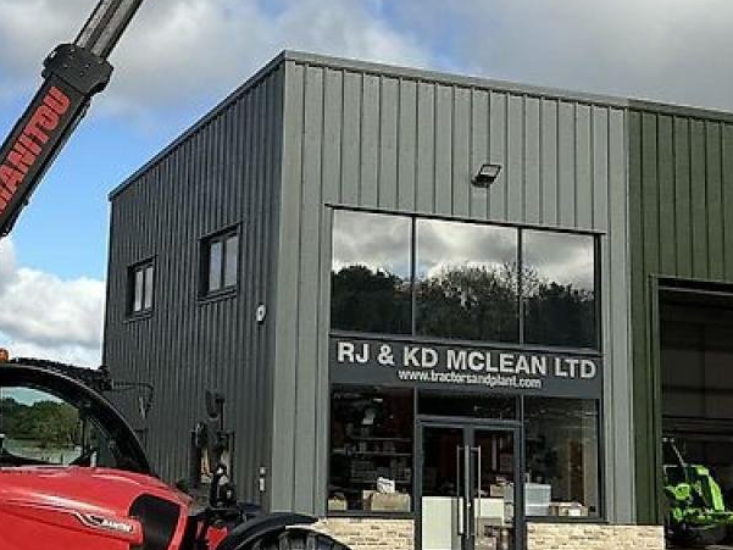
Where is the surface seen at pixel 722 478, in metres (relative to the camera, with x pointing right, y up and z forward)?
(8.33, -4.76, 33.11)

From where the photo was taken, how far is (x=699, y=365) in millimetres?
32721

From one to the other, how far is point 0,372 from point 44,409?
36 centimetres

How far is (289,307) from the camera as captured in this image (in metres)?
19.6

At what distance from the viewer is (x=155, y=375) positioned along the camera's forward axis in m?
24.7

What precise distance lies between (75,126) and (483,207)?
12947 mm

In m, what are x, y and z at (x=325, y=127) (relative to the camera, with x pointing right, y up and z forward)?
(-0.62, 2.20, 20.10)

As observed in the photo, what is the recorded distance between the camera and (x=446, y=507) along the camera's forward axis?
2056 cm

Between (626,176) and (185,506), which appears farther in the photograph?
(626,176)

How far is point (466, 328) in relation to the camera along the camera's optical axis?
21.0 metres

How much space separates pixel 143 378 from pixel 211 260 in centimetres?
392

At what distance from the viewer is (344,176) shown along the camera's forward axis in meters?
20.2

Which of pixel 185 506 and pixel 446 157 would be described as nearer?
pixel 185 506

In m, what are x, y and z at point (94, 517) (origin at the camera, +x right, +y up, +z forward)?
(-1.58, -1.42, 7.85)

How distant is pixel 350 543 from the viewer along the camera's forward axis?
1935cm

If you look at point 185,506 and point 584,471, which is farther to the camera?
point 584,471

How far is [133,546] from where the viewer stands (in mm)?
7934

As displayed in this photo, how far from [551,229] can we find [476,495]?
172 inches

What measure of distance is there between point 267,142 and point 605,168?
573cm

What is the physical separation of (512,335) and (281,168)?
4596 millimetres

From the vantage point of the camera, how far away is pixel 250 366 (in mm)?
20246
